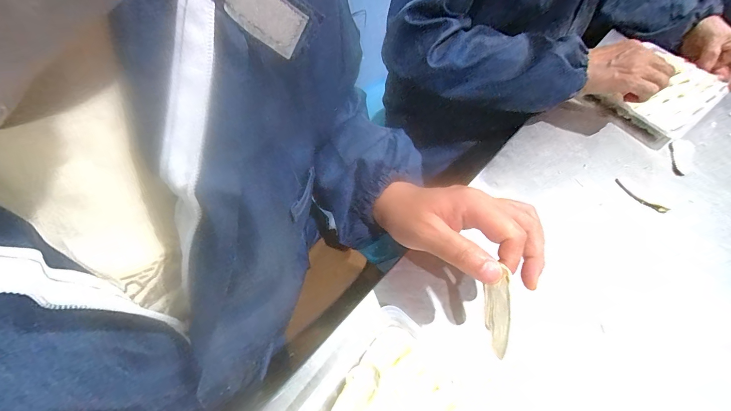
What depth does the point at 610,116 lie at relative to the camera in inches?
19.46

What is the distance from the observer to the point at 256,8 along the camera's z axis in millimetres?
165

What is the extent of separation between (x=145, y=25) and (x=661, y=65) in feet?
1.759

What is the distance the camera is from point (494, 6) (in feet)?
1.544

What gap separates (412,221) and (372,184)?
6.0 centimetres

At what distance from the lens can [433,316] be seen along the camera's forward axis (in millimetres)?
300

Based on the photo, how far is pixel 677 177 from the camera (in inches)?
17.58

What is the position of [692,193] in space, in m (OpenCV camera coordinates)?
(0.428, -0.016, 0.435)

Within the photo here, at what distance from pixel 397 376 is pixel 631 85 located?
0.475 metres

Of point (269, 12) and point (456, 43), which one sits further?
point (456, 43)

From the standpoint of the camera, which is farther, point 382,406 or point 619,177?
point 619,177

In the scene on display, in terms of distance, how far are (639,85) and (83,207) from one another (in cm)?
57.5

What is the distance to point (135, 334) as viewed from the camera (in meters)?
0.167

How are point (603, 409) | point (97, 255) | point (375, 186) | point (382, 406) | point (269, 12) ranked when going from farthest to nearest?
1. point (603, 409)
2. point (375, 186)
3. point (382, 406)
4. point (269, 12)
5. point (97, 255)

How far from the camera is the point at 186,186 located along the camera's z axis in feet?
0.483

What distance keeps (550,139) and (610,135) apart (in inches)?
3.14

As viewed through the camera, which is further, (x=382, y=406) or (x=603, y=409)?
(x=603, y=409)

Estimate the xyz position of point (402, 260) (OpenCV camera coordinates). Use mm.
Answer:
(36, 54, 325)

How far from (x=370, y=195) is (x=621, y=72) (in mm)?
389

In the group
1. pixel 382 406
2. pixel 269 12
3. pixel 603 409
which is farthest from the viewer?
pixel 603 409

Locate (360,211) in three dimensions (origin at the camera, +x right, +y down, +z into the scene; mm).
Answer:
(-5, 5, 318)

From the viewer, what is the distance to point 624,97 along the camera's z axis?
1.556 feet

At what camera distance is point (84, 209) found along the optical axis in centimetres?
14.1
